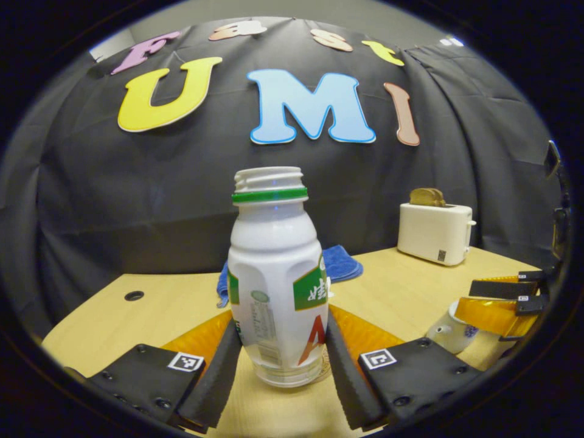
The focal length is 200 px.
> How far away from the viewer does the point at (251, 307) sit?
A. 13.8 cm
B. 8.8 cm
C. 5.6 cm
B
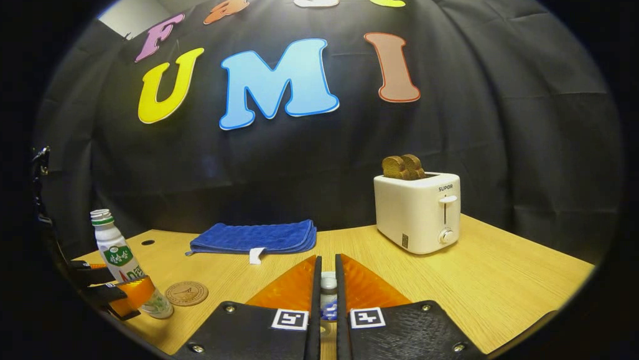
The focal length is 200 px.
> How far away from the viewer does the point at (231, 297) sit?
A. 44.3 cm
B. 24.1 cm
B
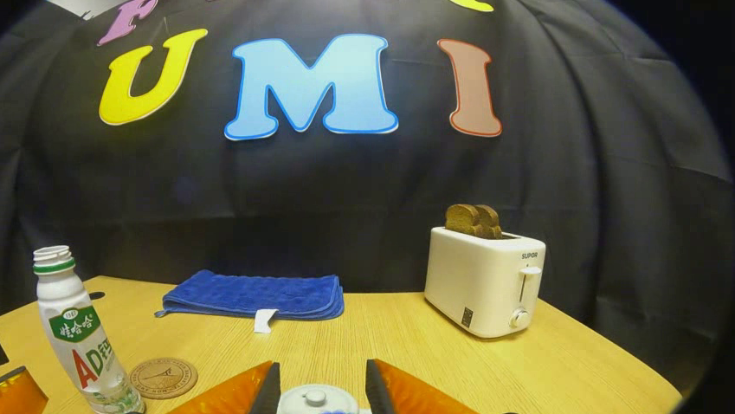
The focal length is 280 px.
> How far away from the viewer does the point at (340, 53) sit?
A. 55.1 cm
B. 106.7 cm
A
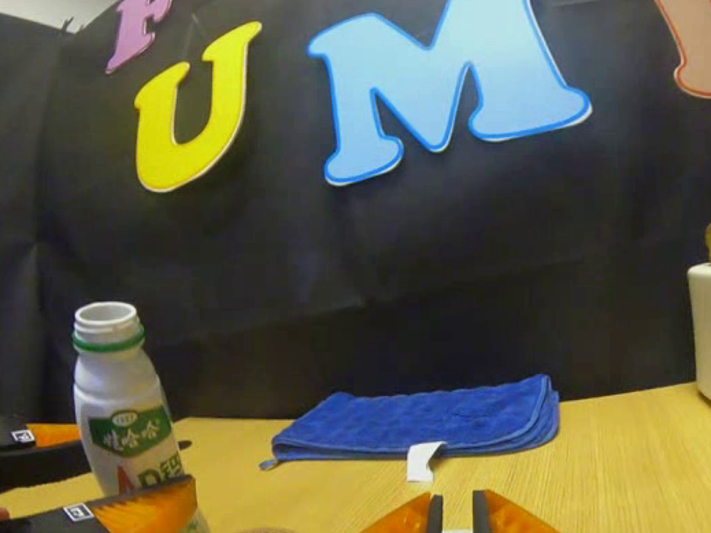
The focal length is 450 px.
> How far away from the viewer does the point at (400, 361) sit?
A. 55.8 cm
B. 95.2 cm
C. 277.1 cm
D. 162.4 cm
A
